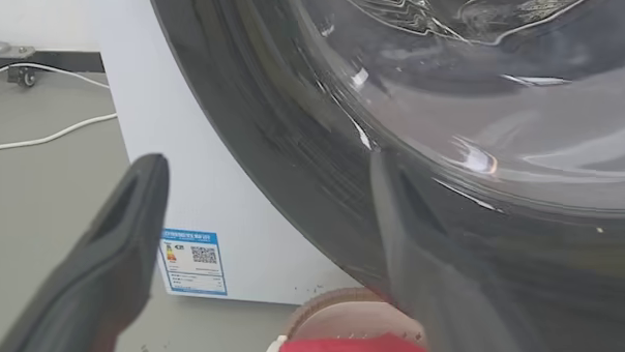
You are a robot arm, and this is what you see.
Operator: Could you check if the spot at pixel (167, 36) is closer to the camera than 140 millimetres?
Robot: no
Operator: From the camera's point of view, is the spot at pixel (276, 28) or the spot at pixel (23, 57) farther away?
Robot: the spot at pixel (23, 57)
Operator: Checking: how far is the spot at pixel (62, 39) from the spot at pixel (167, 36)? Roughly is fine. Spell it out.
Robot: eight hundred sixty-four millimetres
Operator: What depth does the camera see the spot at pixel (198, 67) at? Roughly is fine. Spell it out.
Robot: three hundred sixty-six millimetres
Operator: In terms of distance to the camera, which is greater: the spot at pixel (190, 265) or the spot at pixel (62, 39)?
Robot: the spot at pixel (62, 39)
Operator: please estimate depth for the spot at pixel (346, 345)
Roughly is fine. Spell it out.
Robot: four hundred twenty-nine millimetres
